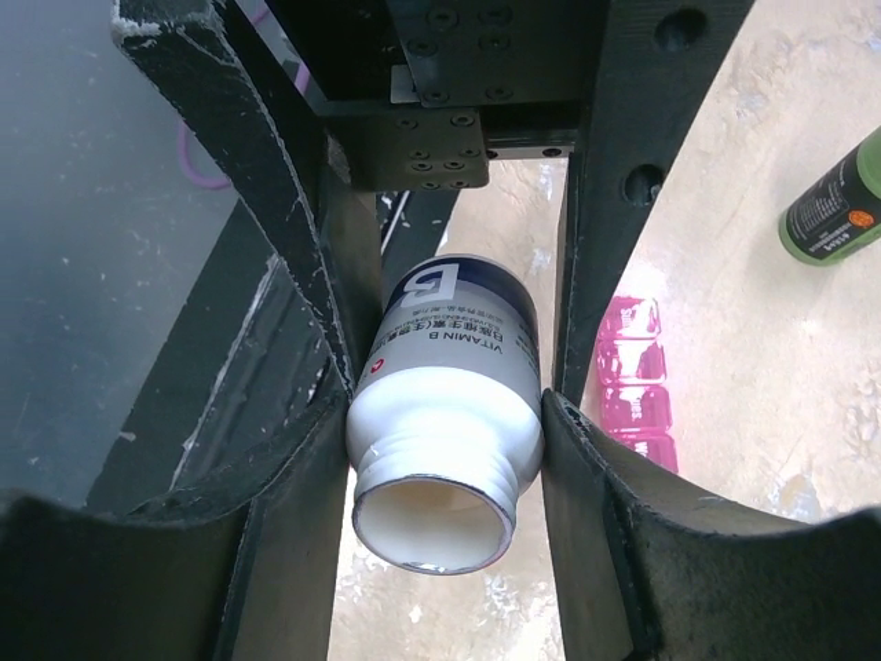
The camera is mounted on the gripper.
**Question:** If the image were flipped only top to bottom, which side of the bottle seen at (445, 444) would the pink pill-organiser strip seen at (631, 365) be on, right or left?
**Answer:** Right

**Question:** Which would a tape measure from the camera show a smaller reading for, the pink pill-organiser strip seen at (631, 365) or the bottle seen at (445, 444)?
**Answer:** The bottle

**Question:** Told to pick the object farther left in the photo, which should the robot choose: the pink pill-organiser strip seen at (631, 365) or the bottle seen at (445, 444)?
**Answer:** The bottle

